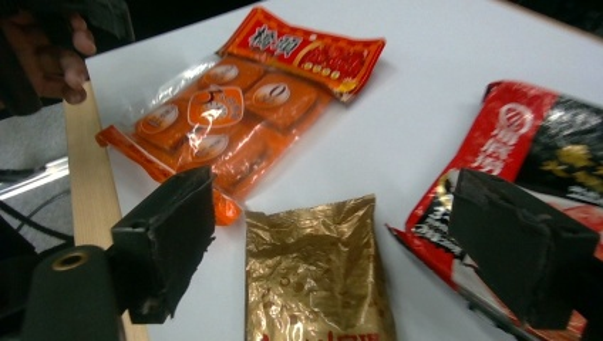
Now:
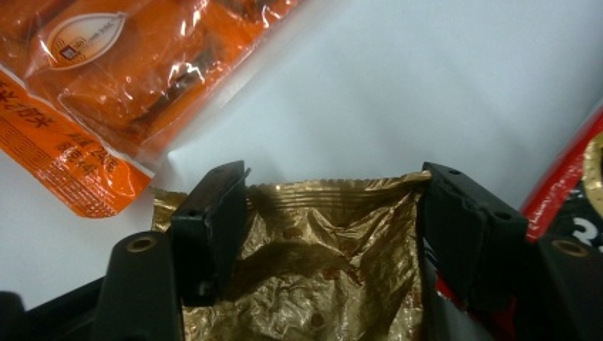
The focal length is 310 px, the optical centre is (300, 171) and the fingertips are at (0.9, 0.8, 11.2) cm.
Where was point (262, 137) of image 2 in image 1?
[293, 193]
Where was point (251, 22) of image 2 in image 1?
[287, 136]
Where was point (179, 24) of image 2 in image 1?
[252, 139]
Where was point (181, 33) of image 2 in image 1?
[253, 143]
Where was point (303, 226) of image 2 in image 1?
[319, 227]
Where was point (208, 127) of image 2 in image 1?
[266, 188]
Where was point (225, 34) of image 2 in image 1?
[274, 143]
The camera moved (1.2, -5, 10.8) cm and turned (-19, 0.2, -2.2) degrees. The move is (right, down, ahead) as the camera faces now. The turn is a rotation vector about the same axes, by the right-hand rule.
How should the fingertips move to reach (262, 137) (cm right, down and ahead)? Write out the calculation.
Same point in image 1: (293, 193)
Lens distortion: small
Corrected for the turn = (293, 193) rotated by (19, -0.2, 2.2) degrees = (293, 88)
Parallax in y = 88 - 137 = -49 px
Pixels from centre = 88 - 171 = -83 px
Depth = (focal length * move down - pixels from centre * move ahead) / parallax = (310 * (-5) - (-83) * 10.8) / (-49) = (-1550 - (-896.4)) / (-49) = -653.6 / (-49) = 13.3 cm
Right of the camera = (x - centre x) * depth / focal length = (262 - 300) * 13.3 / 310 = -1.6 cm
Down from the camera = (y - centre y) * depth / focal length = (137 - 171) * 13.3 / 310 = -1.5 cm
From the fingertips = (right, down, depth) - fingertips = (-1.6, -1.5, 13.3) - (0.9, 0.8, 11.2) = (-2.5, -2.3, 2.1) cm
Is that point where the fingertips would close? no
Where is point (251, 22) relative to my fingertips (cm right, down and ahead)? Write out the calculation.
Same point in image 1: (287, 136)
Lens distortion: small
Corrected for the turn = (287, 136) rotated by (19, -0.2, 2.2) degrees = (288, 23)
Parallax in x = 288 - 251 = 37 px
Pixels from centre = 288 - 300 = -12 px
Depth = (focal length * move right - pixels from centre * move ahead) / parallax = (310 * 1.2 - (-12) * 10.8) / 37 = (372 - (-129.6)) / 37 = 501.6 / 37 = 13.6 cm
Right of the camera = (x - centre x) * depth / focal length = (251 - 300) * 13.6 / 310 = -2.1 cm
Down from the camera = (y - centre y) * depth / focal length = (22 - 171) * 13.6 / 310 = -6.5 cm
From the fingertips = (right, down, depth) - fingertips = (-2.1, -6.5, 13.6) - (0.9, 0.8, 11.2) = (-3.0, -7.3, 2.4) cm
Is that point where the fingertips would close? no
